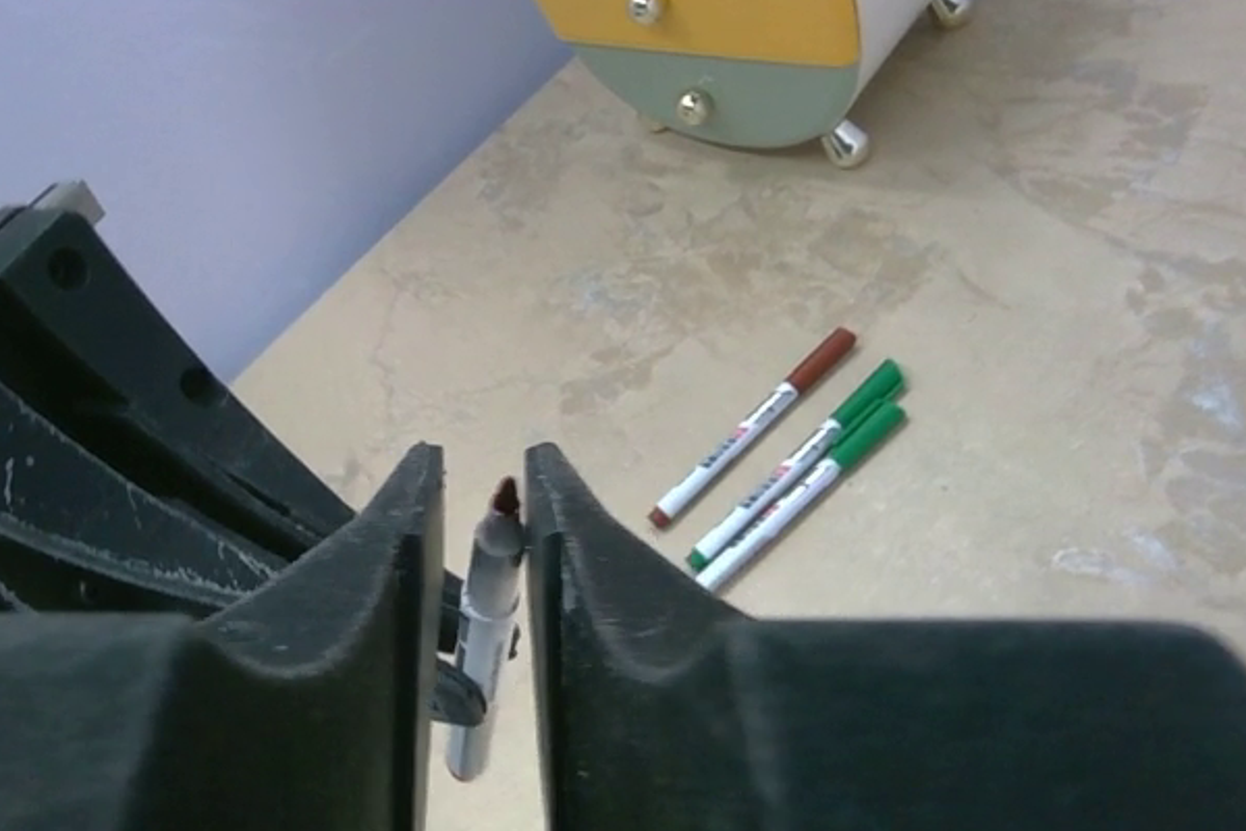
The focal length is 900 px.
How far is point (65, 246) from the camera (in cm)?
16.0
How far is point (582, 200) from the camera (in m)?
0.643
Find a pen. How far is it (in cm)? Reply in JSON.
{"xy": [840, 343], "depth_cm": 46.0}
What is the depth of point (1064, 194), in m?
0.456
